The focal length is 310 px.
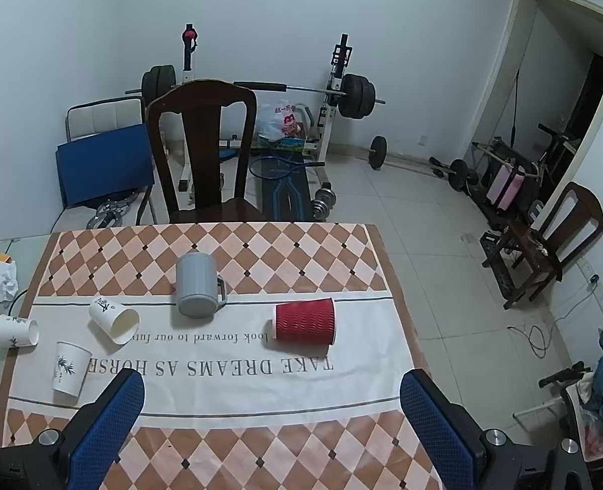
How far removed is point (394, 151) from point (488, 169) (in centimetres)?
110.8

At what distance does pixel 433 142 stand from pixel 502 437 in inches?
117.99

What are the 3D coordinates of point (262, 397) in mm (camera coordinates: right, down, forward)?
(-62, 249, 454)

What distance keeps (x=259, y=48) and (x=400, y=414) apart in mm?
2202

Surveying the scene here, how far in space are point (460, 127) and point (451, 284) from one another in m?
1.68

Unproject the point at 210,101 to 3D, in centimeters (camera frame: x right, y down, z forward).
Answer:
(-31.9, -53.6, 100.1)

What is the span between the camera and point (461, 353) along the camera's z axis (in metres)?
1.38

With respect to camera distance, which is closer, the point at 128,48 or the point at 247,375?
the point at 247,375

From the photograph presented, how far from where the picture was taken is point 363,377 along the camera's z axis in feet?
1.67

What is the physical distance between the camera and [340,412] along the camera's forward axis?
45.6 centimetres

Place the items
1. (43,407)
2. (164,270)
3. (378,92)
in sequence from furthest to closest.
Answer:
(378,92), (164,270), (43,407)

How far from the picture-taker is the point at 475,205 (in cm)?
251.6

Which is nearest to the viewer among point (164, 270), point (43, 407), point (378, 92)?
point (43, 407)

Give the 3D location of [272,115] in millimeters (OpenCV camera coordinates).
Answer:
(-171, -851, 1870)

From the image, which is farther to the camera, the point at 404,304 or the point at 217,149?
the point at 217,149

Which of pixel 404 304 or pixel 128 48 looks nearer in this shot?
pixel 404 304

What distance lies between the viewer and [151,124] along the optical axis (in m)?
0.93

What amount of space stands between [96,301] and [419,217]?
2.11 m

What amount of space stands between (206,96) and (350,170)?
63.20 inches

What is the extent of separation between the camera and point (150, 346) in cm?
47.5

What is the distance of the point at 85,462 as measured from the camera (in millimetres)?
51

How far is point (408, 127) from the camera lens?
247.1 centimetres

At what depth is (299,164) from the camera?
1.98 meters
